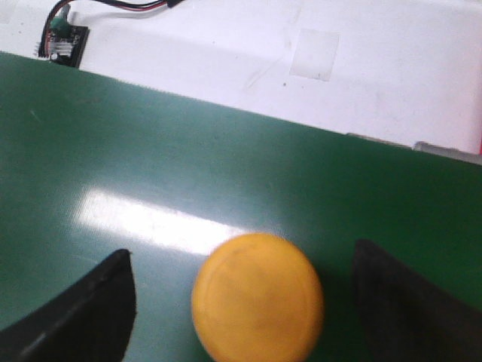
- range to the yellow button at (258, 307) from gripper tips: 0.014 m
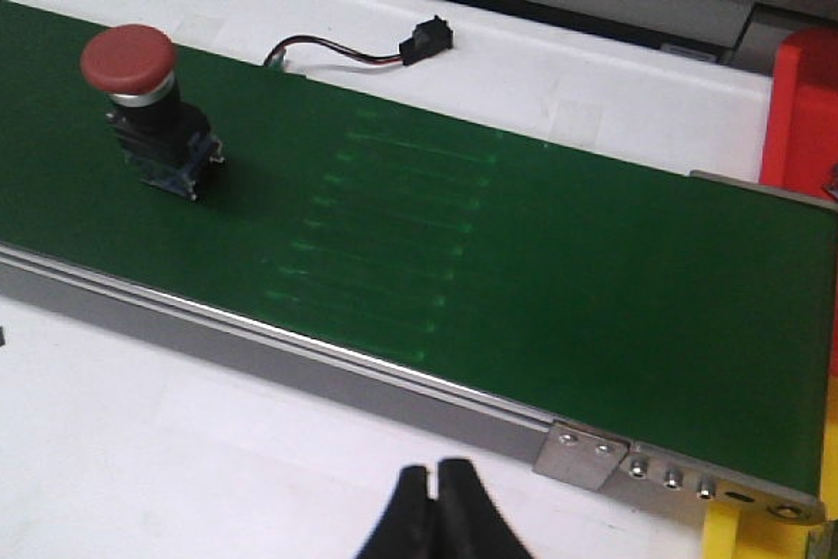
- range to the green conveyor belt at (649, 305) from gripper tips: 0.235 m
